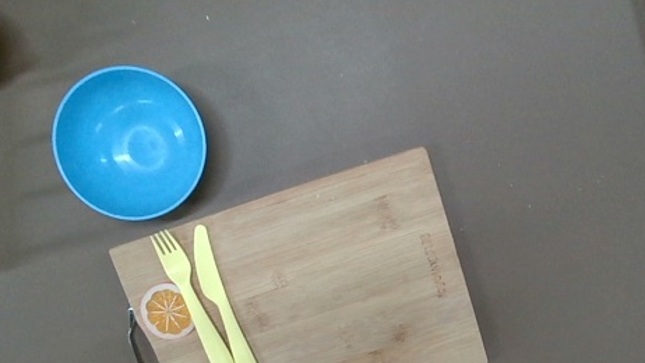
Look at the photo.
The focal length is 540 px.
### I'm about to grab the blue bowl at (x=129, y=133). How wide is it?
Close to 13.3 cm.

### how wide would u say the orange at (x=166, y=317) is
The orange at (x=166, y=317): about 4.6 cm.

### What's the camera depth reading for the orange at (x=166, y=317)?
Depth: 54.1 cm.

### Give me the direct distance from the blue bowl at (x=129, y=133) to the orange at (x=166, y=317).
Roughly 18.3 cm.

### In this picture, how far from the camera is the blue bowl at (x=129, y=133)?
I'd estimate 51.3 cm.

